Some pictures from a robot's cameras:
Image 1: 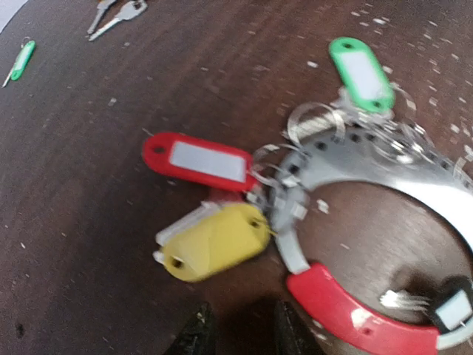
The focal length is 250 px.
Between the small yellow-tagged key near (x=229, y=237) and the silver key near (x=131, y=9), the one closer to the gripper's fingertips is the small yellow-tagged key.
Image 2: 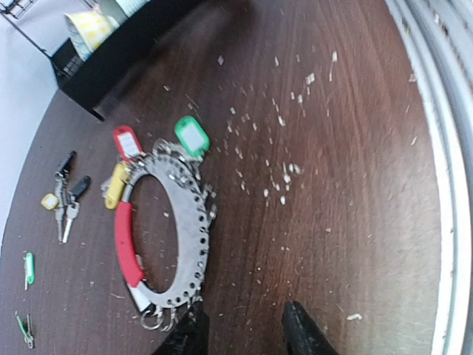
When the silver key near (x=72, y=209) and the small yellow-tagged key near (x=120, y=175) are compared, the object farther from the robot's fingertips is the silver key.
